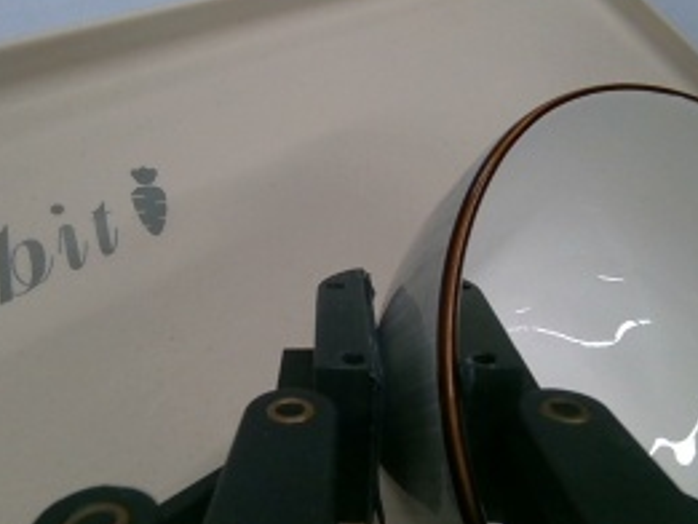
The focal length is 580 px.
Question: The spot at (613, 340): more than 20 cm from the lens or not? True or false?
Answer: false

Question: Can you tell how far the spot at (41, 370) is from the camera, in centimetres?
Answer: 11.7 cm

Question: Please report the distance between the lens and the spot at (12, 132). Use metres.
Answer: 0.141 m

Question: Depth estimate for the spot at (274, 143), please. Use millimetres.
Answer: 169 mm

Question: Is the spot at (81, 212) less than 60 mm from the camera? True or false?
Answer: false

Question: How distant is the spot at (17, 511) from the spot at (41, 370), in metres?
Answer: 0.028 m

